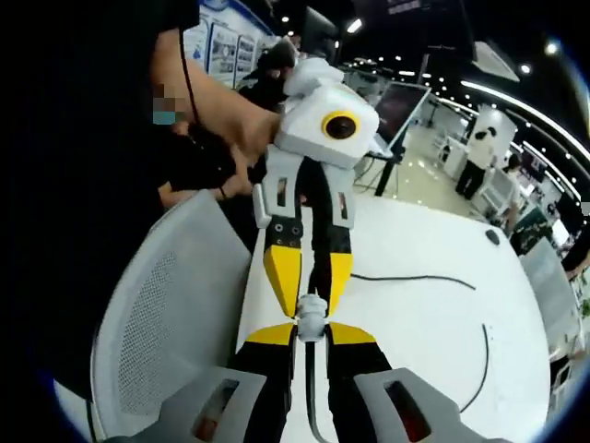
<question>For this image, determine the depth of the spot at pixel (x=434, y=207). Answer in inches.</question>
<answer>approximately 86.8 in</answer>
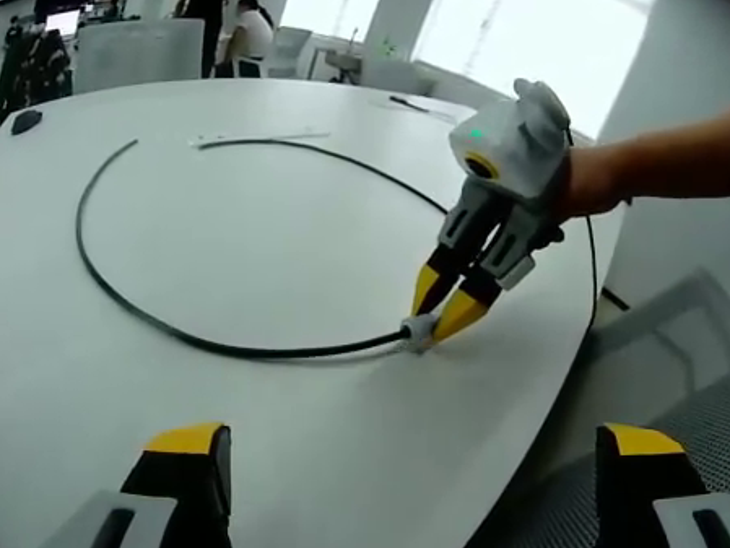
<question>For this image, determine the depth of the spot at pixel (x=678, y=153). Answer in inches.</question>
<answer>approximately 7.0 in</answer>
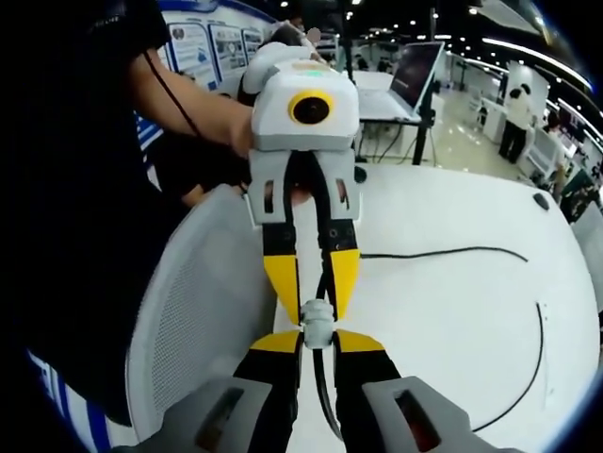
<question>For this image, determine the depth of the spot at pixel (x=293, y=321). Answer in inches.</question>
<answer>approximately 4.8 in</answer>
